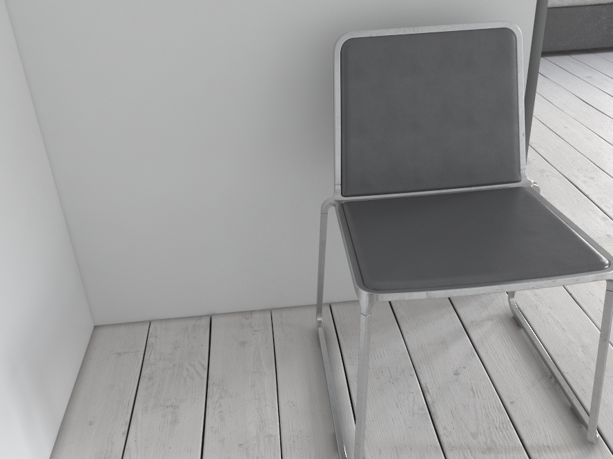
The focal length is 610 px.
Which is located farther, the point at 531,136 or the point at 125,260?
the point at 531,136

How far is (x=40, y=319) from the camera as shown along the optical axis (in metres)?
1.37

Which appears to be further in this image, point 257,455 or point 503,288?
point 257,455

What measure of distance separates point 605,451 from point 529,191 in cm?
58

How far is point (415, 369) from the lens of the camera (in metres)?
1.54

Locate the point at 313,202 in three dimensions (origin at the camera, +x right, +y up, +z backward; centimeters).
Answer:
(2, 7, -163)

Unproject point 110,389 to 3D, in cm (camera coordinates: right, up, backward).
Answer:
(-49, -40, -153)

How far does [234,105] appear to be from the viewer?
1.48 metres

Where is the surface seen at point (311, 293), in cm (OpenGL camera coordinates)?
(2, -19, -178)

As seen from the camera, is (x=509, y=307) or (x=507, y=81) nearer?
(x=507, y=81)

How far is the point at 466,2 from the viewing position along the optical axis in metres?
1.41

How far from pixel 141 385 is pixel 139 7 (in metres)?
0.91

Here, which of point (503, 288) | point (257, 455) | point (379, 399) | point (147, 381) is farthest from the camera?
point (147, 381)

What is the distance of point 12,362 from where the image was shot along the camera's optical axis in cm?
121

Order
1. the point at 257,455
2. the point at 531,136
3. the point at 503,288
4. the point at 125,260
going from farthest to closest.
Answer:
the point at 531,136
the point at 125,260
the point at 257,455
the point at 503,288

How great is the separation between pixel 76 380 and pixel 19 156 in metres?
0.59

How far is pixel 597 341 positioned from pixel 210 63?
47.6 inches

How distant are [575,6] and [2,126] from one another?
12.2ft

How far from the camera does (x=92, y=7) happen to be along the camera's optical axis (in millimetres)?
1348

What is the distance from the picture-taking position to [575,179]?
243 cm

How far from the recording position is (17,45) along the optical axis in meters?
1.37

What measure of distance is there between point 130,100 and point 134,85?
0.04 m

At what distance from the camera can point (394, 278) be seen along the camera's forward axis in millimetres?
1083
